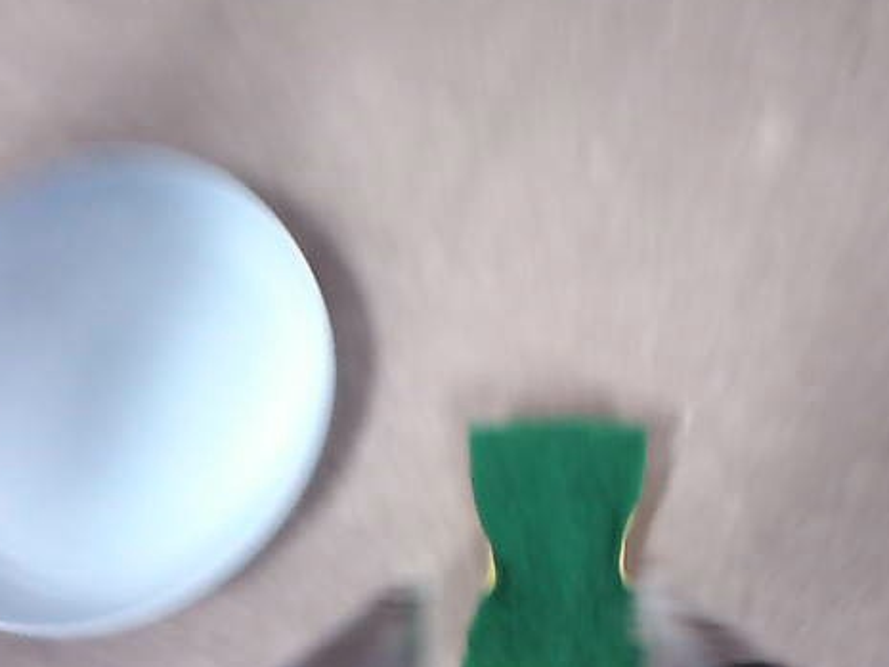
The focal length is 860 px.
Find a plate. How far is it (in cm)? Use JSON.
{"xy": [102, 385], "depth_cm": 37.7}
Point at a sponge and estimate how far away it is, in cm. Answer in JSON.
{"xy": [555, 557], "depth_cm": 30.9}
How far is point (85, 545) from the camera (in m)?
0.357
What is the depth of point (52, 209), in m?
0.389
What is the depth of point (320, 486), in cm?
36.2
